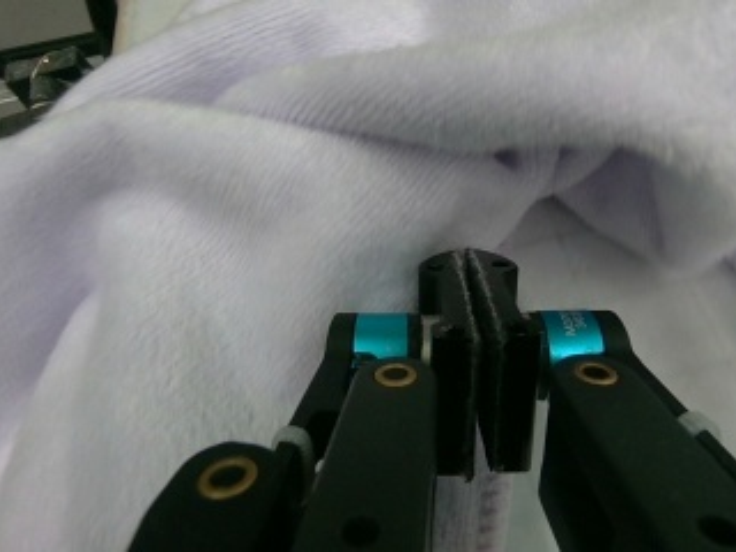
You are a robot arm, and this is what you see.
**Question:** Please give distance of the point at column 399, row 194 from the point at column 445, row 166. Use cm. Digits only.
**Answer:** 1.4

**Question:** Measure the point at column 573, row 332 to the point at column 431, row 405, straight line. Use cm. Digits only.
**Answer:** 3.2

**Question:** Need to know the nearer one: the point at column 284, row 277 or the point at column 573, row 332.
**Answer:** point at column 573, row 332

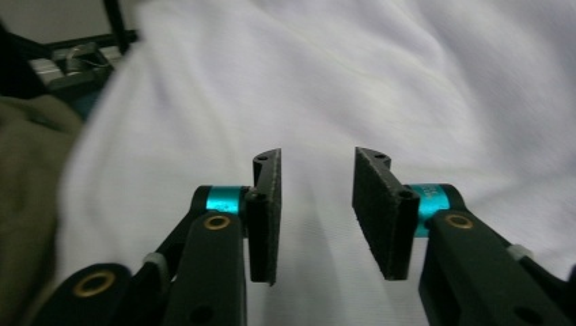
**Question:** Please give distance of the point at column 525, row 237 from the point at column 306, row 69. Use cm. Digits only.
**Answer:** 15.4

**Question:** Measure the point at column 162, row 84 to the point at column 184, row 228, straight line. Use cm. Digits only.
**Answer:** 15.9

**Question:** Need to know the nearer one: the point at column 523, row 170 or the point at column 184, row 228.
**Answer:** point at column 184, row 228

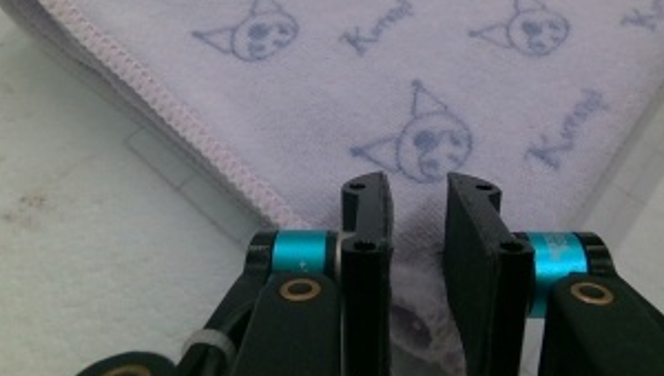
**Question:** Please give distance of the point at column 581, row 350 from the point at column 178, row 3. Use cm. Digits only.
**Answer:** 14.3

**Question:** Measure the point at column 271, row 60 to the point at column 339, row 47, straight line. Use cm. Digits only.
**Answer:** 2.1

**Question:** Need to know the nearer one: the point at column 339, row 224 or the point at column 178, row 3.
**Answer:** point at column 339, row 224

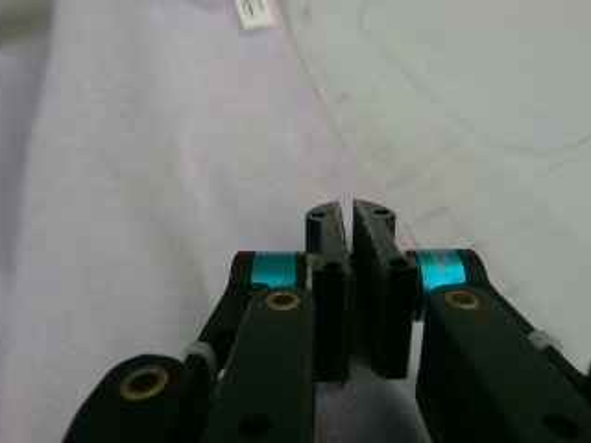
**Question:** Please give distance of the point at column 551, row 167 from the point at column 357, row 39. Use cm. Digits only.
**Answer:** 12.7

**Question:** Measure the point at column 349, row 207 to the point at column 401, row 131, straight line. Use cm. Digits only.
**Answer:** 4.9

**Question:** Need to know the nearer one: the point at column 357, row 39 or the point at column 349, row 207.
**Answer:** point at column 349, row 207

